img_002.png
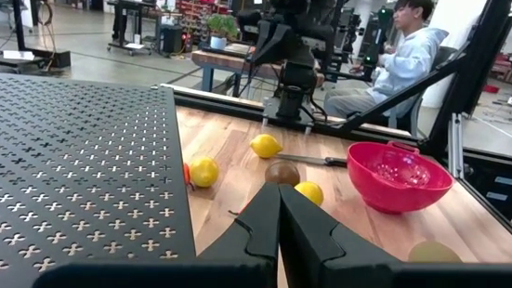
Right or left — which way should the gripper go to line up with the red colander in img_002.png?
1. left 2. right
2
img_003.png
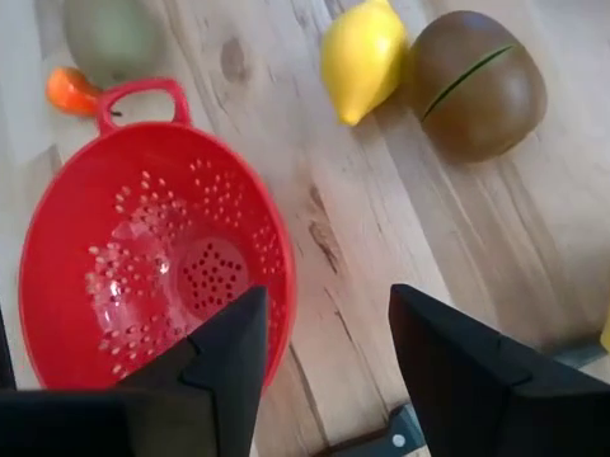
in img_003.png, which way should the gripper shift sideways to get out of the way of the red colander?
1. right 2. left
1
